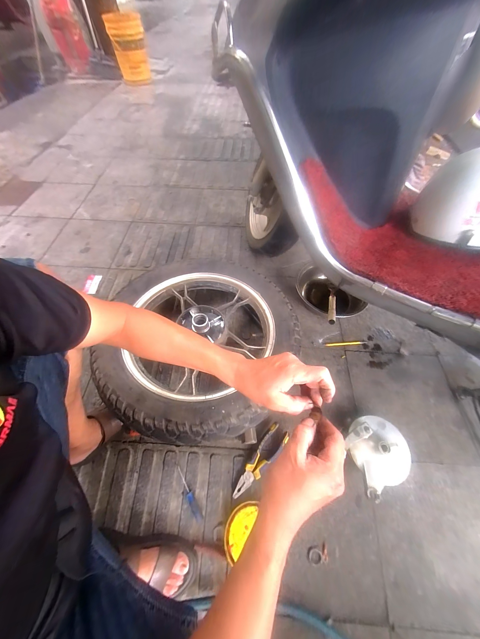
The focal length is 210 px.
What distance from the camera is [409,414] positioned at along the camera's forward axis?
60.6 cm

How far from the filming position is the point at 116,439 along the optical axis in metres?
0.57

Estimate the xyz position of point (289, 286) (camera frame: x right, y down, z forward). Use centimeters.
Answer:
(19.0, -12.7, 82.4)

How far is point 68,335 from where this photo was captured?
27.1cm

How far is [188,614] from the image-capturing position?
268 millimetres

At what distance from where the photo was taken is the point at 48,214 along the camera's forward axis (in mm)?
1025

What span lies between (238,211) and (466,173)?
80.2cm

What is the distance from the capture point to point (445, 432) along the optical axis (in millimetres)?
590

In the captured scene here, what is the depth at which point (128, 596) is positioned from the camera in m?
0.27

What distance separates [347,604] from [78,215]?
5.315 ft

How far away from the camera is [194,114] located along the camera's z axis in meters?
1.63

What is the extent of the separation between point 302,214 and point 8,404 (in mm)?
573

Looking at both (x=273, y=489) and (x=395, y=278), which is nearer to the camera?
(x=273, y=489)

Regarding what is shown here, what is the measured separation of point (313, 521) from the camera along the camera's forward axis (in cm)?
49.4

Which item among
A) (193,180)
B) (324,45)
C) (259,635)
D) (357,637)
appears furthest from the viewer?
(193,180)

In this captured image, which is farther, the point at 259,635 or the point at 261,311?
the point at 261,311

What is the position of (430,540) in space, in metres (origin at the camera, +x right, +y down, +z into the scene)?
(0.444, 0.515, 0.501)

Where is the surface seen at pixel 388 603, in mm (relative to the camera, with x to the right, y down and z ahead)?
(322, 619, 467)

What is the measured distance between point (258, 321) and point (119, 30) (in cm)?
255.6

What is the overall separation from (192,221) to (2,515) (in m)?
1.05

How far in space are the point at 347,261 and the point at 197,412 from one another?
475mm

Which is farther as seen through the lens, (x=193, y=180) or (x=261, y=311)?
(x=193, y=180)

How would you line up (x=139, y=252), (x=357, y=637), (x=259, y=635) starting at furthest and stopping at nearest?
(x=139, y=252)
(x=357, y=637)
(x=259, y=635)
